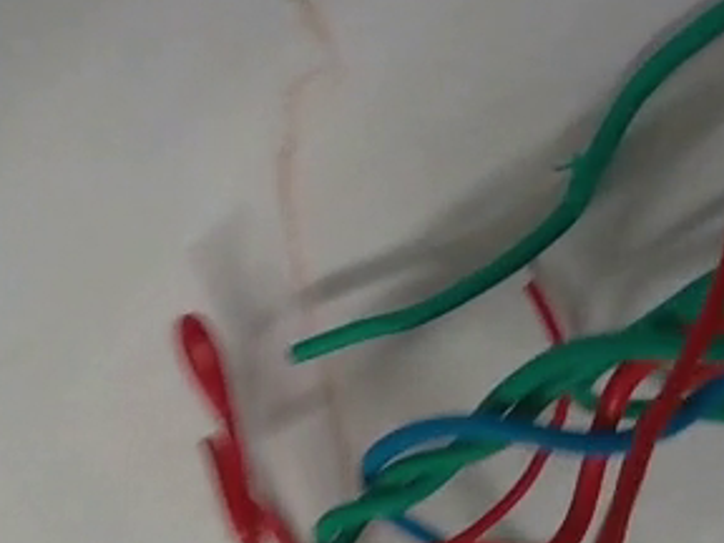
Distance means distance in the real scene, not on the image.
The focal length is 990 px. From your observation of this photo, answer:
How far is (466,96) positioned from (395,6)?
0.01 metres

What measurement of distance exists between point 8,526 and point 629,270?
0.453 ft

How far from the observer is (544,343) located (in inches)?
5.58

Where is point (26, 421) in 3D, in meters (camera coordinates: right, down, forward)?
(-0.066, 0.029, 0.187)

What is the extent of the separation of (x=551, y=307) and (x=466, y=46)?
0.122ft

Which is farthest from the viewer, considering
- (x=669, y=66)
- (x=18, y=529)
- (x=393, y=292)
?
(x=18, y=529)

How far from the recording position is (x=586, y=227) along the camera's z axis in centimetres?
13.5

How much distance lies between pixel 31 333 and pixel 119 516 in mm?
39

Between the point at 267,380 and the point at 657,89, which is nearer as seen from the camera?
the point at 657,89

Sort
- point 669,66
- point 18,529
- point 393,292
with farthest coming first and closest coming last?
point 18,529 → point 393,292 → point 669,66

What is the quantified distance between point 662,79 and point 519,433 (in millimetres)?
47

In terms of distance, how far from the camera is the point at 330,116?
144mm

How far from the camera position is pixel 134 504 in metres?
0.18

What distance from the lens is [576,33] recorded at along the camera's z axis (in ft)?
0.42

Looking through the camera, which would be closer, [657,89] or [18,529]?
[657,89]

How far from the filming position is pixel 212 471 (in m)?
0.17

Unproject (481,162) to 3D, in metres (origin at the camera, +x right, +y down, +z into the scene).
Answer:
(0.016, -0.015, 0.138)

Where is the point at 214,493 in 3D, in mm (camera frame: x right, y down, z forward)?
(-27, 40, 174)

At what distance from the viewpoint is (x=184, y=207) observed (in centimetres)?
15.8

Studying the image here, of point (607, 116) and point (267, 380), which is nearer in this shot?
point (607, 116)

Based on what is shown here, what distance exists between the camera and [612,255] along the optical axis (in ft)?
0.44

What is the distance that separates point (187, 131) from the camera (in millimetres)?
154
